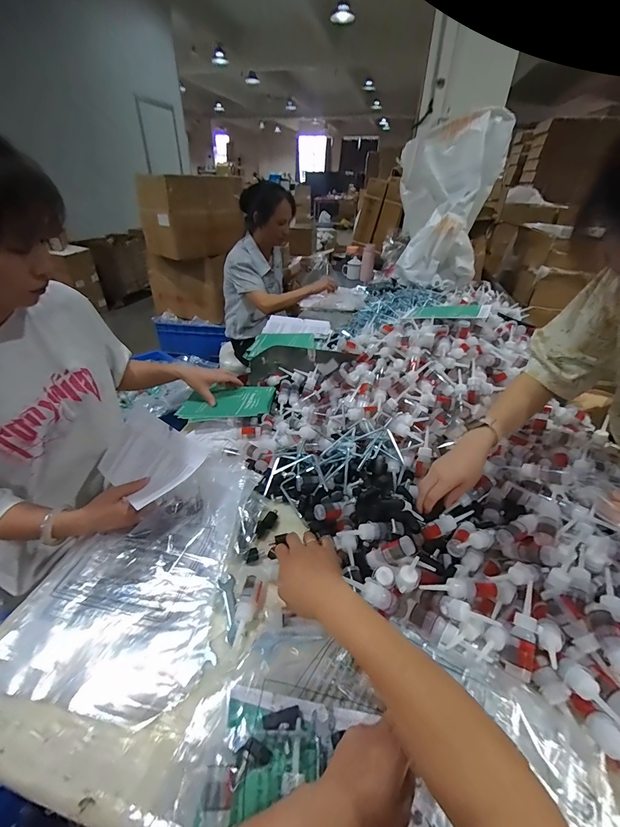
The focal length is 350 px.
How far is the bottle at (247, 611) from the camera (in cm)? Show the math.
Opposite edges: (259, 579), (236, 647)
True size ≈ 10.0 cm
Apparent size = √((259 − 236)² + (647 − 579)²) = 72 px
Depth = focal length × true size / apparent size = 350 × 10.0 / 72 = 48.6 cm
